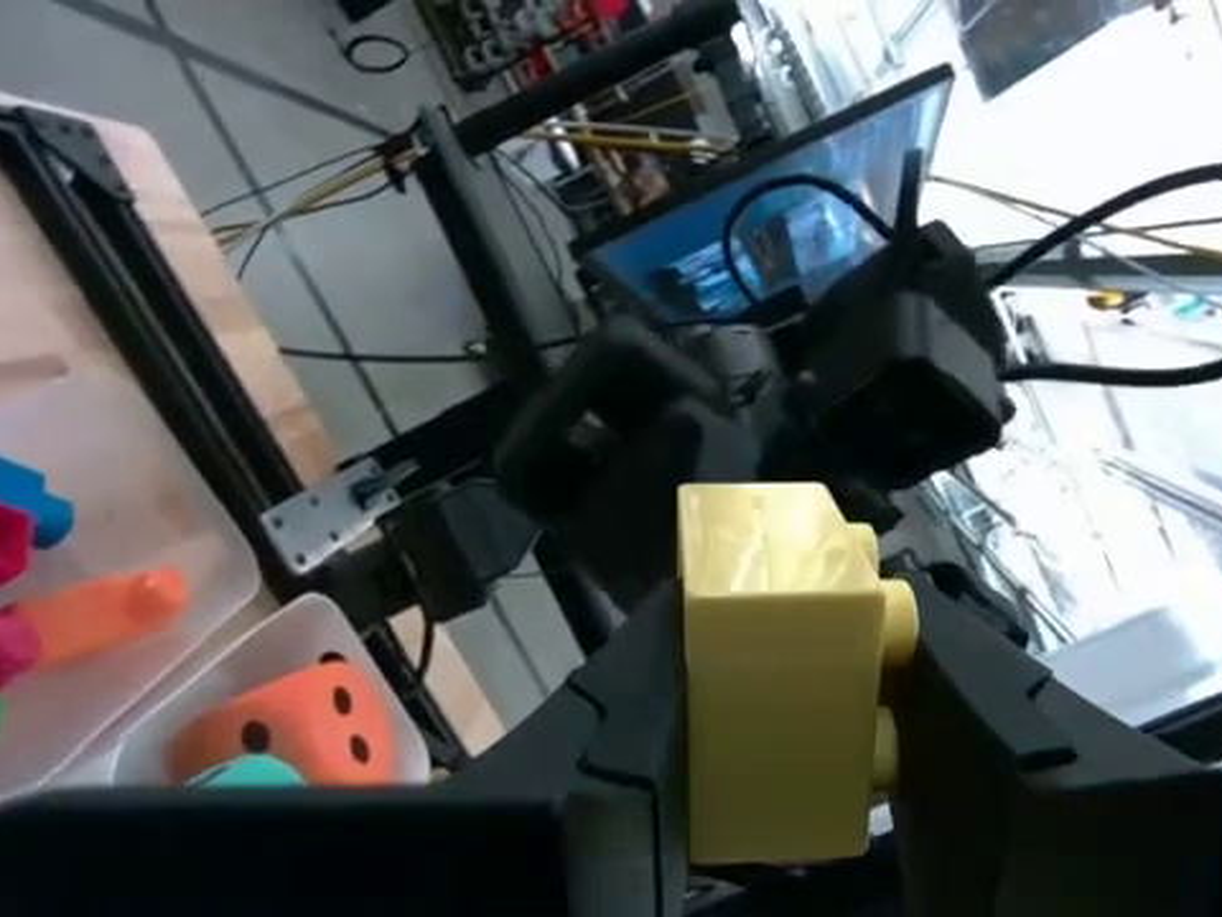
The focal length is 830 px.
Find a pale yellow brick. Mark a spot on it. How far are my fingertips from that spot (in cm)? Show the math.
Where the fingertips would meet: pixel (773, 610), depth ≈ 11.0 cm
Pale yellow brick: pixel (772, 668), depth ≈ 7.8 cm
Ahead = object depth − fingertip depth = 7.8 − 11.0 = -3.2 cm
Right of the fingertips ≈ -0.3 cm
Down from the fingertips ≈ 0.0 cm
Distance = √(ahead² + right² + down²) = √((-3.2)² + (-0.3)² + 0.0²) = 3.2 cm
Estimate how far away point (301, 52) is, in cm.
359.6
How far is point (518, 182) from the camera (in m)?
1.21
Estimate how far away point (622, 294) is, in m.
0.99
